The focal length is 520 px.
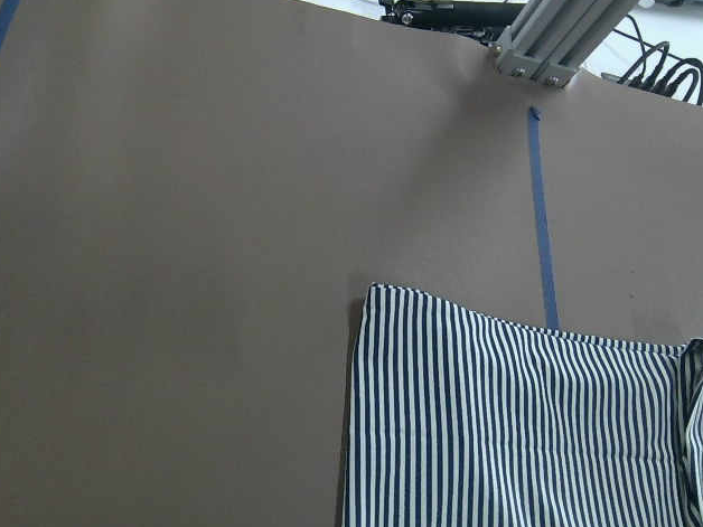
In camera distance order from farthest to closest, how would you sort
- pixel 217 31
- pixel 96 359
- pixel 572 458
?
pixel 217 31 > pixel 572 458 > pixel 96 359

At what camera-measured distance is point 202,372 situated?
0.298 m

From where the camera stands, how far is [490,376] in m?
0.341

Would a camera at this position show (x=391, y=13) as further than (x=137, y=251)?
Yes

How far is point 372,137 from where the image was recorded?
0.392m

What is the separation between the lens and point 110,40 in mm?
364

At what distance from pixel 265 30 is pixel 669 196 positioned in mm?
367

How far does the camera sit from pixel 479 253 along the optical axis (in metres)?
0.379

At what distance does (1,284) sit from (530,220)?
354mm

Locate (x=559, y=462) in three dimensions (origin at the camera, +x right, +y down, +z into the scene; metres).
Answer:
(0.133, 0.128, 0.332)

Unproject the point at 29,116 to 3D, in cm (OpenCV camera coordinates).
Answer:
(-20.3, -9.3, 32.8)

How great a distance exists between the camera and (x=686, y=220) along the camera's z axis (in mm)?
447

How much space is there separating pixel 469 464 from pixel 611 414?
4.53 inches

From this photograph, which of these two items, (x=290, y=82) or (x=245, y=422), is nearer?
(x=245, y=422)

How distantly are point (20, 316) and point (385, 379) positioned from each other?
211 millimetres

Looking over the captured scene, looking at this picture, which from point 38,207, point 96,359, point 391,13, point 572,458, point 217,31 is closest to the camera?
point 96,359

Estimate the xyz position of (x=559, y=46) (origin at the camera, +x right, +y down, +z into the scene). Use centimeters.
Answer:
(16.8, -17.5, 42.1)

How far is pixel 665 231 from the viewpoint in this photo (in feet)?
1.431

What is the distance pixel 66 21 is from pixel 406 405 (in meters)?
0.347

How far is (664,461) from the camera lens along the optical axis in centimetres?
35.2

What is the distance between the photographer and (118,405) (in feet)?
0.919

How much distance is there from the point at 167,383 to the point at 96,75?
0.214 metres
